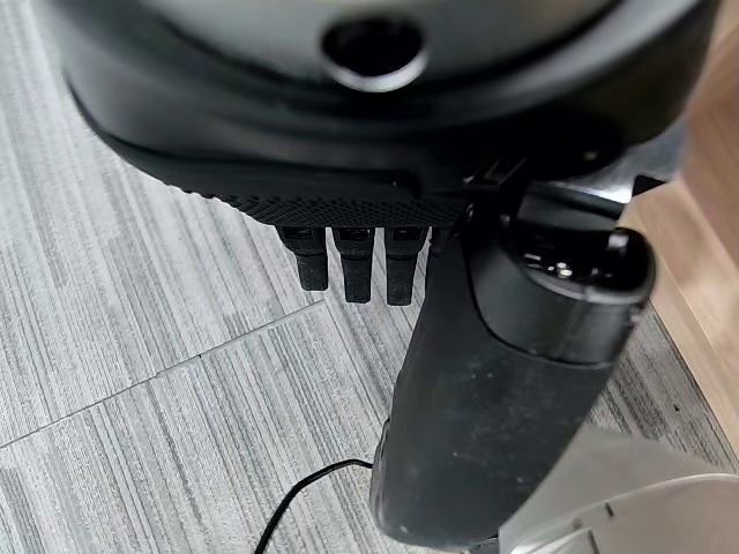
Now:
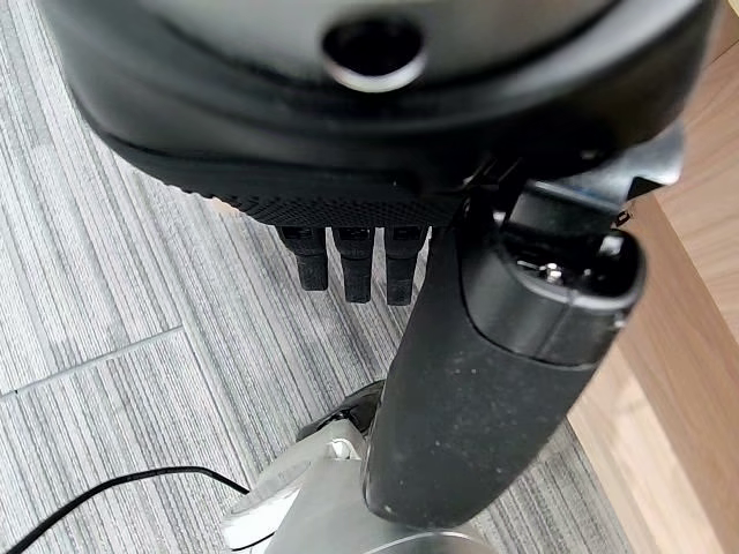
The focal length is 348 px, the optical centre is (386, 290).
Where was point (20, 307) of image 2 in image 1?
[197, 286]
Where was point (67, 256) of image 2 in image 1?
[230, 242]
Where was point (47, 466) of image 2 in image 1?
[228, 417]
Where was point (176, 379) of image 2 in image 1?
[322, 345]
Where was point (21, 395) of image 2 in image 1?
[204, 358]
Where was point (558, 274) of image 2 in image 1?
on the gripper
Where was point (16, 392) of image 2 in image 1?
[200, 356]
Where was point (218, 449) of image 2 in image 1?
[361, 406]
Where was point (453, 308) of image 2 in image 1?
on the gripper
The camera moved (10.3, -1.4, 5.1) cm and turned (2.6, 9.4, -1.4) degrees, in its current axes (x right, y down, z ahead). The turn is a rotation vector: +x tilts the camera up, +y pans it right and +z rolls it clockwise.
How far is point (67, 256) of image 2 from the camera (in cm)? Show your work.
Match in image 1: (230, 242)
Lens distortion: small
Without the rotation = (230, 242) rotated by (-2.6, -9.4, 1.4) degrees = (158, 249)
Parallax in x = 158 - 67 = 91 px
Pixels from centre = 158 - 386 = -228 px
Depth = (focal length * move right - pixels from centre * move ahead) / parallax = (348 * 10.3 - (-228) * 5.1) / 91 = (3584.4 - (-1162.8)) / 91 = 4747.2 / 91 = 52.2 cm
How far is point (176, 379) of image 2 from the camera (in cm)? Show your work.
Match in image 1: (322, 345)
Lens distortion: small
Without the rotation = (322, 345) rotated by (-2.6, -9.4, 1.4) degrees = (258, 362)
Parallax in x = 258 - 176 = 82 px
Pixels from centre = 258 - 386 = -128 px
Depth = (focal length * move right - pixels from centre * move ahead) / parallax = (348 * 10.3 - (-128) * 5.1) / 82 = (3584.4 - (-652.8)) / 82 = 4237.2 / 82 = 51.7 cm
